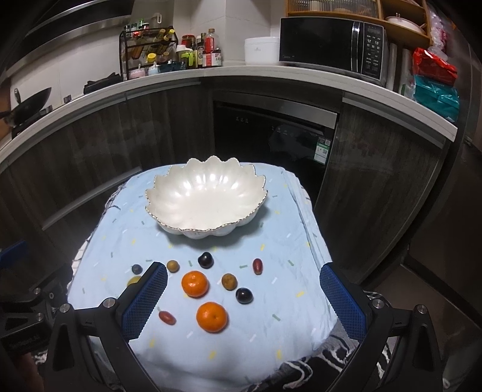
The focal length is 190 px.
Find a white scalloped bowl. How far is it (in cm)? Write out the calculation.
Pixel: (199, 200)
Opposite edges: (147, 205), (265, 189)
Size in pixels = √((265 − 147)² + (205 − 189)²) = 119 px
Real size ≈ 26.9 cm
Depth = focal length × real size ÷ size in pixels = 190 × 26.9 ÷ 119 = 42.9 cm
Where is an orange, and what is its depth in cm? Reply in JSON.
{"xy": [211, 316], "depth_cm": 22.6}
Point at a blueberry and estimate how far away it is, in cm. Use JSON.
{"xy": [205, 260], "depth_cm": 32.0}
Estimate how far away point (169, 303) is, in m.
0.266
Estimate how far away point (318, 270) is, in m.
0.312
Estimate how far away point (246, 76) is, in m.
0.574
